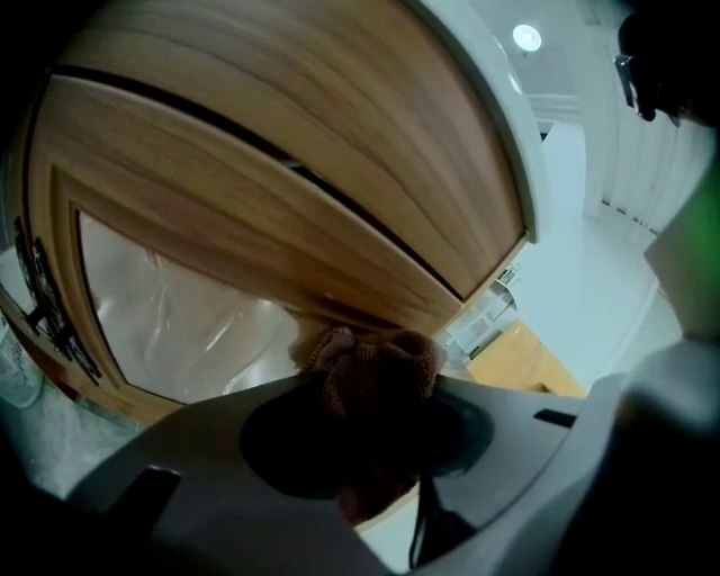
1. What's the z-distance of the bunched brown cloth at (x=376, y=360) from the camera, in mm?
91 mm
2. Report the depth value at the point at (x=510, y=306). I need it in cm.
149.8 cm
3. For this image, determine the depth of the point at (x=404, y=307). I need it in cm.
10.1 cm
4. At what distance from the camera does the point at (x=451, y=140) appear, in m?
0.048 m
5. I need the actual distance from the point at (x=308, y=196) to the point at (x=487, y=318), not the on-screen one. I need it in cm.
210.8 cm
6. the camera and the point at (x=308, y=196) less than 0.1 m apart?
Yes
